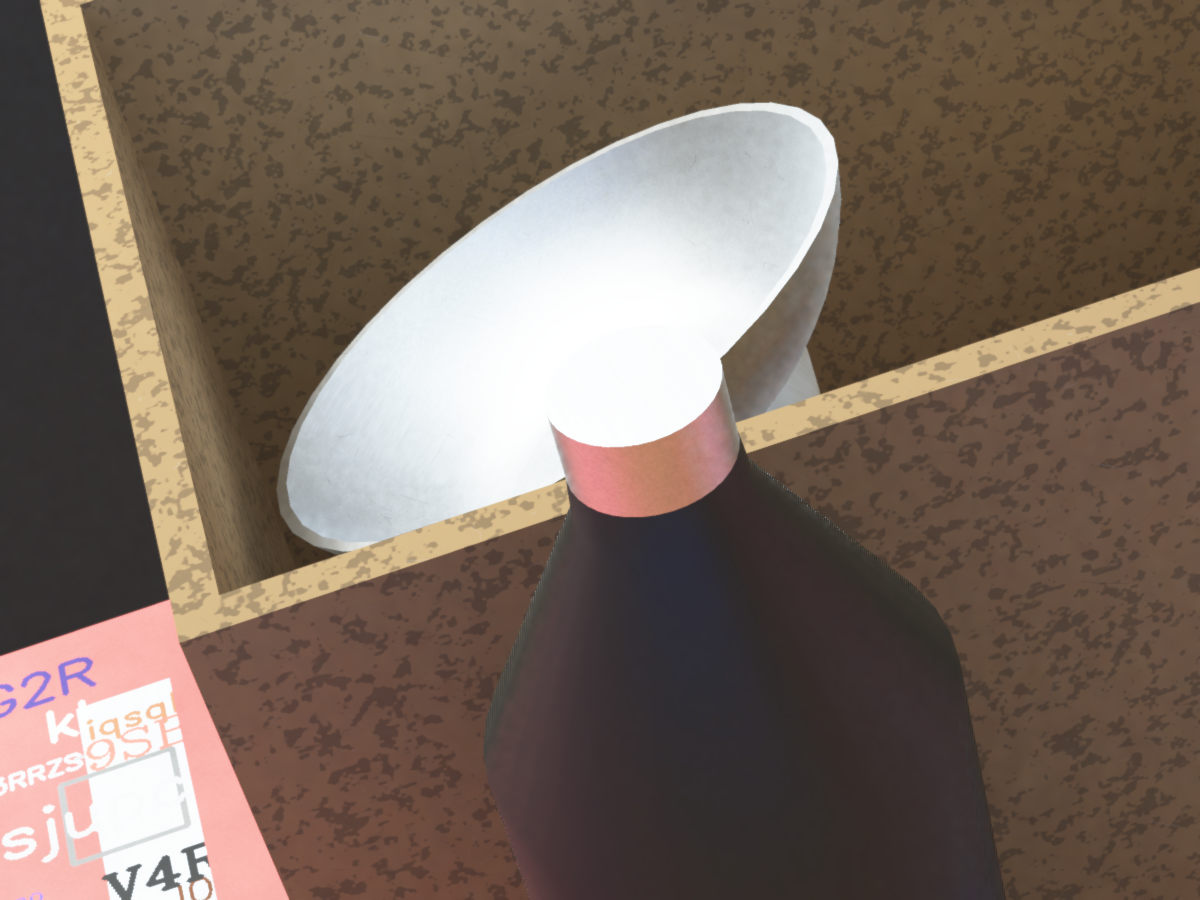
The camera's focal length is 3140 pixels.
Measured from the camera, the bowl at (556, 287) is 82.9 cm away.
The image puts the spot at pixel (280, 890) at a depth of 87.4 cm.
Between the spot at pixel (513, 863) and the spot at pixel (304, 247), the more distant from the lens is the spot at pixel (304, 247).
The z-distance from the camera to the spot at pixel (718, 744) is 52.8 cm.
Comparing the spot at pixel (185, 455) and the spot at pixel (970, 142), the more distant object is the spot at pixel (970, 142).
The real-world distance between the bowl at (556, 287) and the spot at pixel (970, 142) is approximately 15.7 cm.
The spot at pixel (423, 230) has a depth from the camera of 89.0 cm.
